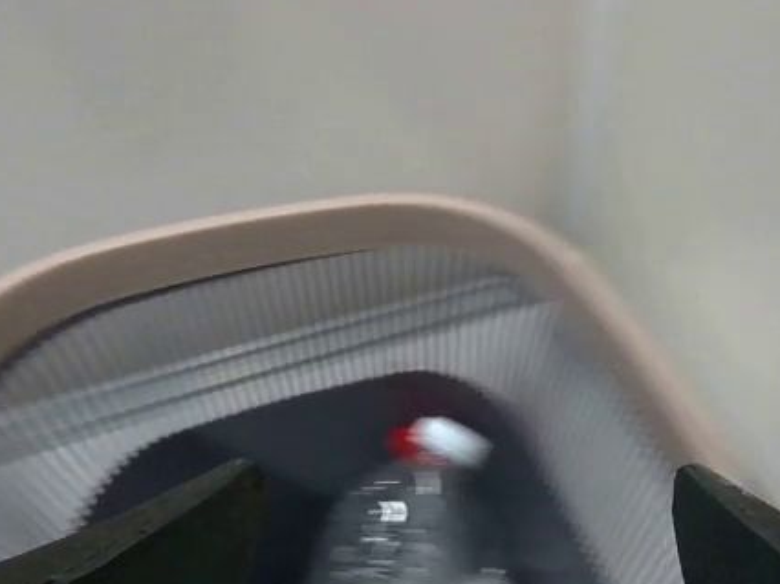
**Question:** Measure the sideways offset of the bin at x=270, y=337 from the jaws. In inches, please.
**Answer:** Left 3.9 in.

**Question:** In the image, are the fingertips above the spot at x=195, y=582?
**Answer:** Yes.

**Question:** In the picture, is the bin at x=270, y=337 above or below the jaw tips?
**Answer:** Above.

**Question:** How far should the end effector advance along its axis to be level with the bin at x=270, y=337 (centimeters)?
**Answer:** 14.9 cm.

